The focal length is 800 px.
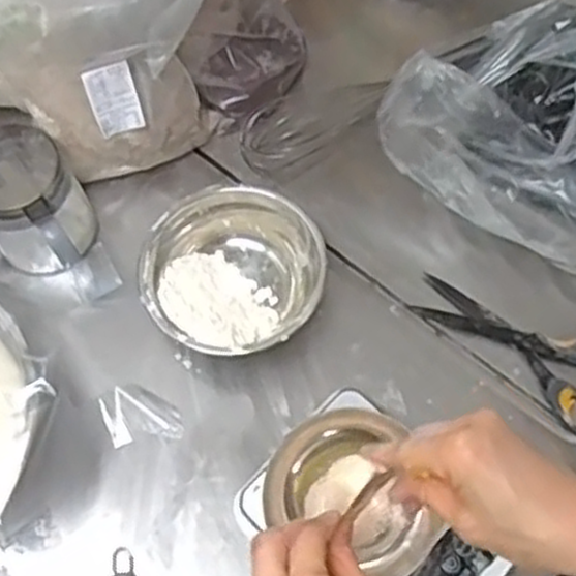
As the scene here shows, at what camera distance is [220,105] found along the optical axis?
732 millimetres

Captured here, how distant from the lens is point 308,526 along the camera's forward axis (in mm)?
451

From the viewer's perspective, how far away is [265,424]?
639 millimetres

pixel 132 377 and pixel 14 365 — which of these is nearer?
pixel 14 365

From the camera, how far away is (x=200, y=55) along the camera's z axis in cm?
72.7

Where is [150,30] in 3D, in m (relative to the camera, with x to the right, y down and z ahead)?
(-0.113, -0.211, 0.645)

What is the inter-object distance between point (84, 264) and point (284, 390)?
0.683 ft

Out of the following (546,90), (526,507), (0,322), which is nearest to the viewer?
(526,507)

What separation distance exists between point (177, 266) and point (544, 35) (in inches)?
14.72

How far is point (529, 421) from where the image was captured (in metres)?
0.63

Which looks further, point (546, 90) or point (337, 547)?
point (546, 90)

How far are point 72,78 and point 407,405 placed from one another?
385 mm

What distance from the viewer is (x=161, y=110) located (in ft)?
2.27

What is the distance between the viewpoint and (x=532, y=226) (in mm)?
645

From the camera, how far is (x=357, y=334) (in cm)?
66.0

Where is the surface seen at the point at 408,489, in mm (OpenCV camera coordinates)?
(71, 119, 478)

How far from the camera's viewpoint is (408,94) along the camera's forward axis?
2.030ft

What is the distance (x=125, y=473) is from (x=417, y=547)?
0.770 ft

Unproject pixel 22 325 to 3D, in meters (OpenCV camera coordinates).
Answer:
(-0.197, 0.027, 0.593)

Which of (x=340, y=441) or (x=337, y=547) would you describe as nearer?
(x=337, y=547)

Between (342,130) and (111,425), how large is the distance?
0.34 metres

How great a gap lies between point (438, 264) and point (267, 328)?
0.19 metres

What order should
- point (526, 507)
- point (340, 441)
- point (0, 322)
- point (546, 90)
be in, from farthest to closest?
point (546, 90) > point (0, 322) > point (340, 441) > point (526, 507)
